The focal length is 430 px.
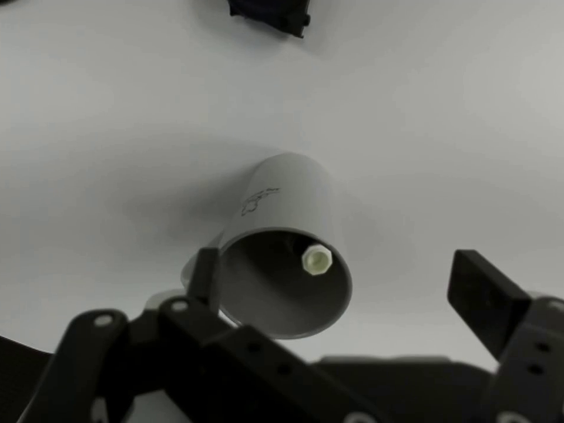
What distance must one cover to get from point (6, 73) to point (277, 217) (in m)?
0.27

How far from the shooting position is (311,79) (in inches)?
12.57

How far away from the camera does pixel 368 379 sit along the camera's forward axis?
0.09 metres

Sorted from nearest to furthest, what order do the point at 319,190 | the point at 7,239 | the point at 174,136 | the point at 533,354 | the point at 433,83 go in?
the point at 533,354 < the point at 319,190 < the point at 433,83 < the point at 174,136 < the point at 7,239

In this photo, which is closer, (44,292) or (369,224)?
(369,224)

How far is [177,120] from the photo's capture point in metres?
0.34

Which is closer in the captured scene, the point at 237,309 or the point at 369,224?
the point at 237,309

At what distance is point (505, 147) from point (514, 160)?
15 mm

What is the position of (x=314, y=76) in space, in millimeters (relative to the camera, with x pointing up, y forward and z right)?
(99, 318, 23)

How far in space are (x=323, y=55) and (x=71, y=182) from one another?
0.802ft

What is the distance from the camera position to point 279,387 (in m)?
0.08

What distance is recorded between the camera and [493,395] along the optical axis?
0.08 m

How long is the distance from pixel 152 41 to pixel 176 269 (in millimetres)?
213

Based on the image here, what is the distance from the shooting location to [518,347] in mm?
94

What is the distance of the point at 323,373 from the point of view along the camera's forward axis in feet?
0.27

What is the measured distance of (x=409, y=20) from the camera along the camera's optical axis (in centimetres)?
29.6

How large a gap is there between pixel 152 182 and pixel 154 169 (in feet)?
0.04

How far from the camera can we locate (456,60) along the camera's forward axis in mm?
307

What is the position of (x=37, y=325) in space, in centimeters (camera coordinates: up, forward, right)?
(-13.1, 47.9, -28.0)

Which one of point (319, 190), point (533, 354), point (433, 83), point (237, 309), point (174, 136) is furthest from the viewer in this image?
point (174, 136)

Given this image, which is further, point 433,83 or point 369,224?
point 369,224

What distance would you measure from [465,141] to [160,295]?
315 mm

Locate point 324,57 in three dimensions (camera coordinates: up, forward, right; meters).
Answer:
(0.110, 0.311, 0.030)
